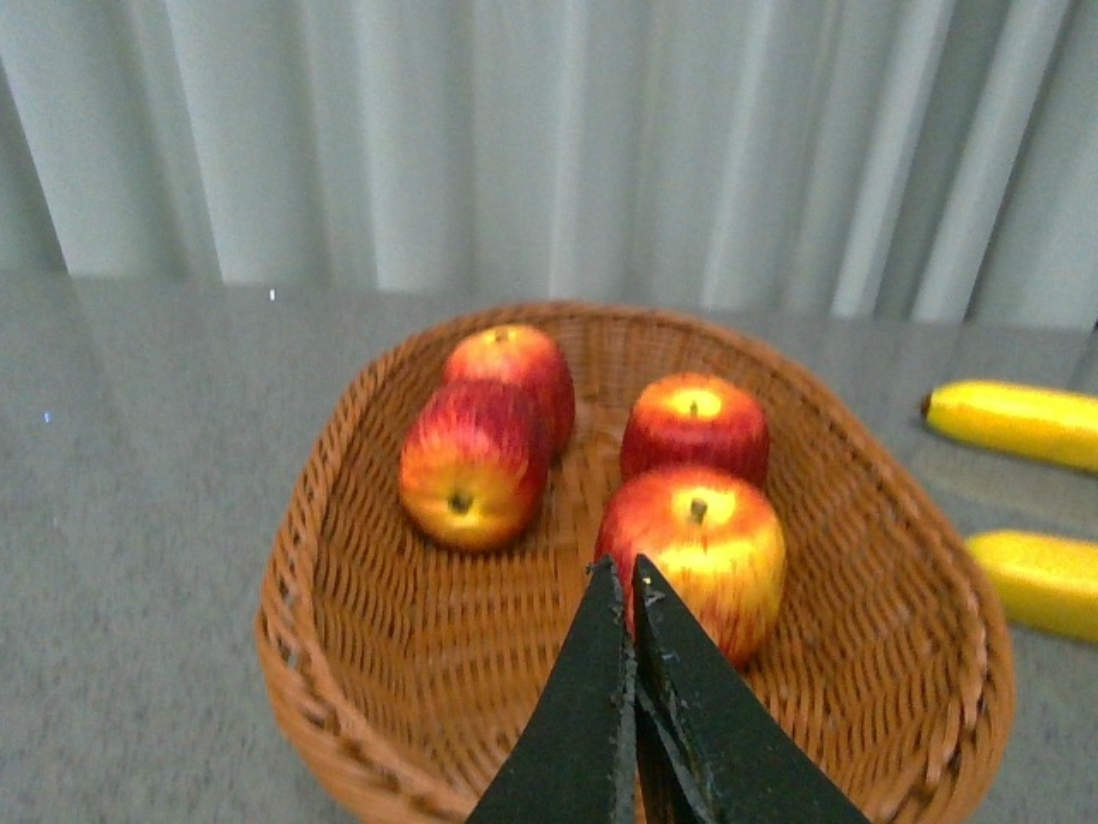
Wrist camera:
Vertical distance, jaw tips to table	149 millimetres
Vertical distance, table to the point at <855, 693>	25 millimetres
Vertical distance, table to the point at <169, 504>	0 millimetres
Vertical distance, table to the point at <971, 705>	68 millimetres
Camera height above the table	218 millimetres
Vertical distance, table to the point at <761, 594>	60 millimetres
